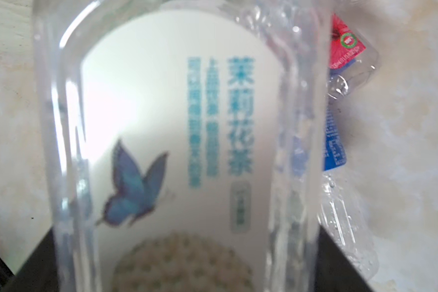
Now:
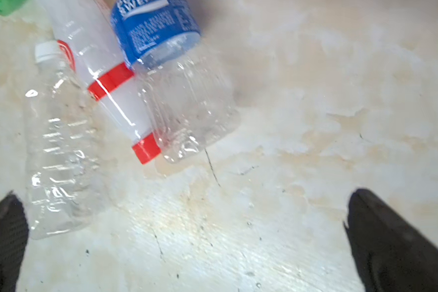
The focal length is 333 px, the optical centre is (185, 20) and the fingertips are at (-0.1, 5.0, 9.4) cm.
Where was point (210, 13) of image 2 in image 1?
[353, 133]
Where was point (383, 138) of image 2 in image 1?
out of view
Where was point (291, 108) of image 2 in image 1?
[431, 255]
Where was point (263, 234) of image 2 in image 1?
out of view
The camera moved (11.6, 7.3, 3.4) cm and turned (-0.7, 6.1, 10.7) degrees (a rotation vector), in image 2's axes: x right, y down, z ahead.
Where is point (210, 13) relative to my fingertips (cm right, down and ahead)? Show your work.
In image 1: (353, 133)
Lens distortion: small
With the camera's turn undone = (353, 133) rotated by (0.7, -6.1, -10.7) degrees = (327, 95)
Parallax in x = 327 - 210 = 117 px
Pixels from centre = 327 - 185 = 142 px
Depth = (focal length × move right - pixels from centre × move ahead) / parallax = (333 × 11.6 - 142 × 3.4) / 117 = (3862.8 - 482.8) / 117 = 3380 / 117 = 28.9 cm
Right of the camera = (x - centre x) × depth / focal length = (210 - 185) × 28.9 / 333 = 2.2 cm
Down from the camera = (y - centre y) × depth / focal length = (13 - 20) × 28.9 / 333 = -0.6 cm
Offset = (right, down, depth) - fingertips = (2.2, -0.6, 28.9) - (-0.1, 5.0, 9.4) = (2.3, -5.6, 19.5) cm
If I closed now, would that point be between the fingertips? no
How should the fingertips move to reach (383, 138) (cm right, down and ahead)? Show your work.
In image 1: out of view, so can't triangulate
Depth by eye ≈ 23.2 cm
Right of the camera ≈ 13.8 cm
Down from the camera ≈ 7.7 cm
Offset = (right, down, depth) - fingertips = (13.8, 7.7, 23.2) - (-0.1, 5.0, 9.4) = (13.9, 2.7, 13.8) cm
If I closed now, would that point be between the fingertips? no
